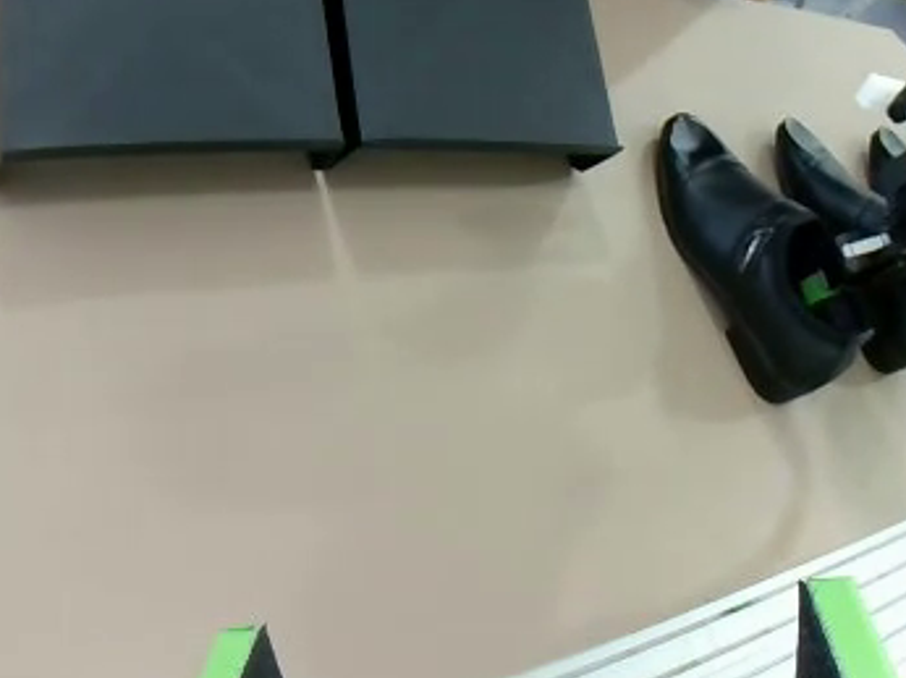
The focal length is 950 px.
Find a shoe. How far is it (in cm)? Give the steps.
Pixel: (758, 249)
Opposite edges: (701, 277), (813, 215)
Apparent size = sqrt((813 - 701)^2 + (277 - 215)^2) = 128 px
True size: about 10.5 cm
Depth = focal length * true size / apparent size = 950 * 10.5 / 128 = 77.9 cm
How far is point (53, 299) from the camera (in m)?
0.510
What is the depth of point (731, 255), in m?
0.735
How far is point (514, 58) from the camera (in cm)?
66.7
